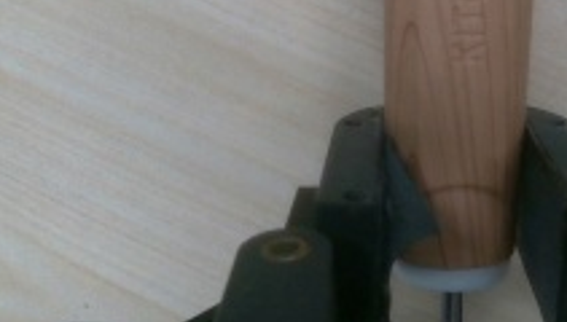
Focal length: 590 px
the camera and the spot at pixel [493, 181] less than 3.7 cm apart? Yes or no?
no
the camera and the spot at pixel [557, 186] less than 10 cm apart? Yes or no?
yes
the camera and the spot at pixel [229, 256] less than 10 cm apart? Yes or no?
no
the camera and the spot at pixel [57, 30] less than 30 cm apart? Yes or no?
yes
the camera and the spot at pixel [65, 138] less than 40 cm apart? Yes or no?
yes
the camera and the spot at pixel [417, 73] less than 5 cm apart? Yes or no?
no
